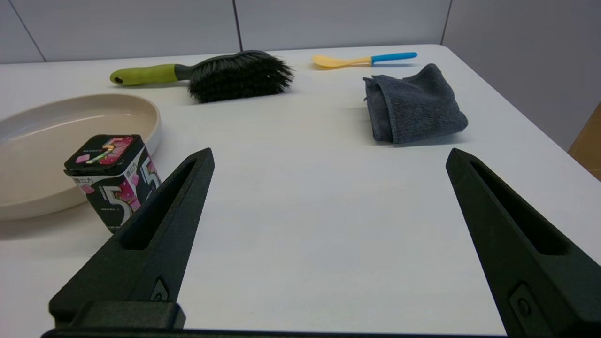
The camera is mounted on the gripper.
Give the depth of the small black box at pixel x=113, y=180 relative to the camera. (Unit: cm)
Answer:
23.7 centimeters
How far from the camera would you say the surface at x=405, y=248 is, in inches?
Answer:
10.2 inches
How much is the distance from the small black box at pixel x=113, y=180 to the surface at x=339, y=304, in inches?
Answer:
7.9 inches
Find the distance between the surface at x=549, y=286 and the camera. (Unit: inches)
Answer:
2.7 inches
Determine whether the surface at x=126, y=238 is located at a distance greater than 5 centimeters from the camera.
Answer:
yep
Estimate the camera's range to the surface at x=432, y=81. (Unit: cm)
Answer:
36.6 centimeters
